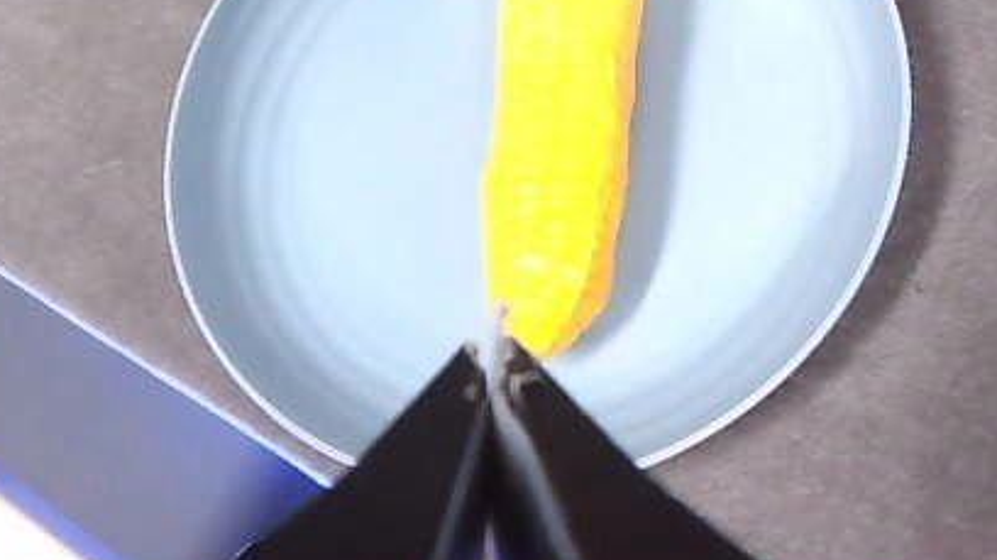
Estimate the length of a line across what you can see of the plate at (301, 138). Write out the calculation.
True span ~ 20.0 cm
Edge pixels: (170, 125), (910, 131)
Span in pixels = sqrt((910 - 170)**2 + (131 - 125)**2) = 740 px
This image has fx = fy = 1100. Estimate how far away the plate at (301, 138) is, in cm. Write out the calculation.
Distance from the camera = focal length * true span / span in pixels = 1100 * 20.0 / 740 = 29.7 cm
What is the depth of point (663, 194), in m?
0.290
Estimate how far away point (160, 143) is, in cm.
34.7
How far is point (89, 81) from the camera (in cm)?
36.4
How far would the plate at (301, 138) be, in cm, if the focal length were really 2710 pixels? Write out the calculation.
Distance from the camera = focal length * true span / span in pixels = 2710 * 20.0 / 740 = 73.2 cm
